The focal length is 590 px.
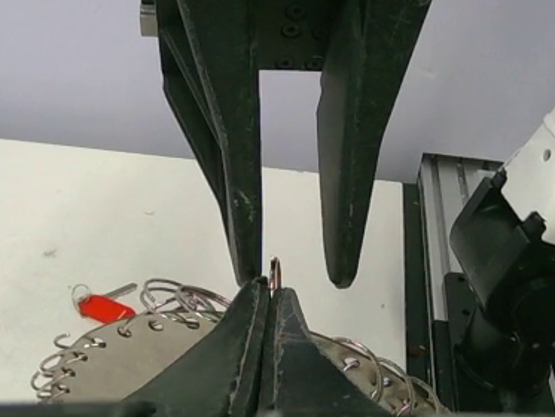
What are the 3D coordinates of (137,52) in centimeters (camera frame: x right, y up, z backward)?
(-15.5, 17.2, -65.7)

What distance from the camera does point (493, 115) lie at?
0.633m

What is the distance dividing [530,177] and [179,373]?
29.9 cm

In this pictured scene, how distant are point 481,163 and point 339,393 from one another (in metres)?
0.637

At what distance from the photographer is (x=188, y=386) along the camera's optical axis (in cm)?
8.3

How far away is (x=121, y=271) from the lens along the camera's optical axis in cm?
50.7

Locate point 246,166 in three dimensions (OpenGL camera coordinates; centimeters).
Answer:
(-0.8, 1.0, -14.5)

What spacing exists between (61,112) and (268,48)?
0.597m

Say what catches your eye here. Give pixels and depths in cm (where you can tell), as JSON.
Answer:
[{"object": "red-tagged key", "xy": [104, 307], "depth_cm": 46.9}, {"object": "plate", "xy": [130, 355]}]

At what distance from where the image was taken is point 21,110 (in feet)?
2.371

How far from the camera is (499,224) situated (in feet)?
1.161

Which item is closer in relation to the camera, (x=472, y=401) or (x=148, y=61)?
(x=472, y=401)

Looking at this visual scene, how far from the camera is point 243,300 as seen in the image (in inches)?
5.08

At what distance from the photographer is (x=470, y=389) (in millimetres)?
408

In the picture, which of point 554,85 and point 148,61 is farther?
point 148,61

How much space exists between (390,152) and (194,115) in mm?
525

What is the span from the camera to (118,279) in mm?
500

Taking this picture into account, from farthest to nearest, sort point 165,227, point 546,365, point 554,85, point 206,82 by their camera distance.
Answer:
point 554,85
point 165,227
point 546,365
point 206,82
